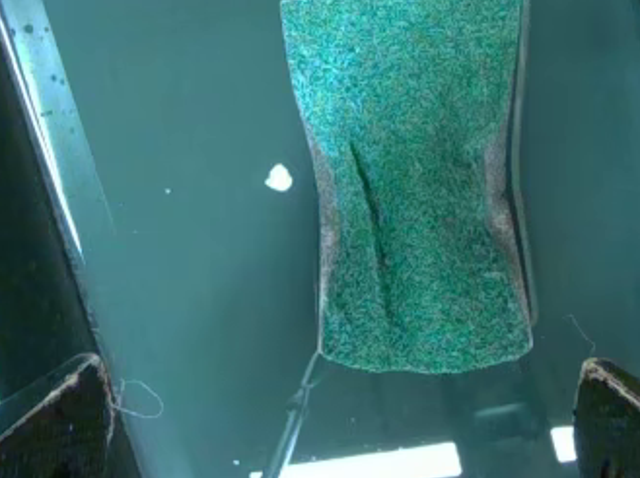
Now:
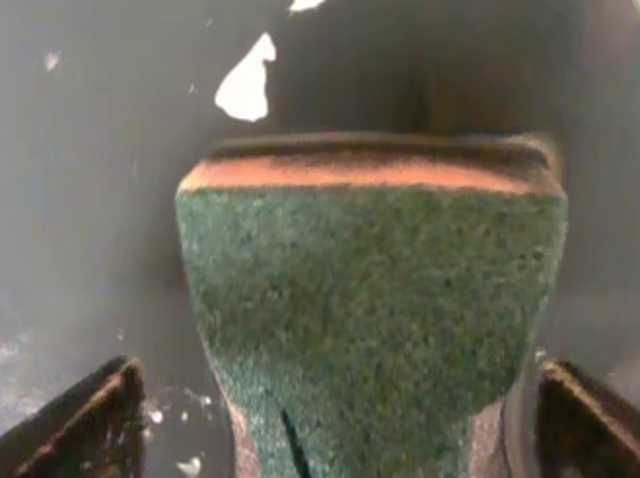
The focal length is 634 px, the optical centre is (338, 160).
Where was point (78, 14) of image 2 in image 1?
out of view
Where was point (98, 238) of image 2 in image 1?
[234, 106]
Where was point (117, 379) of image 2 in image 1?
on the gripper
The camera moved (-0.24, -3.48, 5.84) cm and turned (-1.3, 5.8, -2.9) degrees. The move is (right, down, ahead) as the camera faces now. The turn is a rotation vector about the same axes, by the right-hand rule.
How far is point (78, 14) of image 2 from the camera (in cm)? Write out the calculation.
In image 1: out of view, so can't triangulate
Depth by eye ≈ 10.6 cm
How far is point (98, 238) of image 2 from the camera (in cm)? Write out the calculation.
In image 1: (234, 106)
Lens distortion: small
With the camera's turn undone = (234, 106) rotated by (1.3, -5.8, 2.9) degrees = (170, 83)
Shift in y = 83 - 238 = -155 px
Pixels from centre = 83 - 160 = -77 px
Depth = (focal length × move down - pixels from centre × move ahead) / shift = (634 × (-3.48) - (-77) × 5.84) / (-155) = (-2206.32 - (-449.68)) / (-155) = -1756.64 / (-155) = 11.3 cm
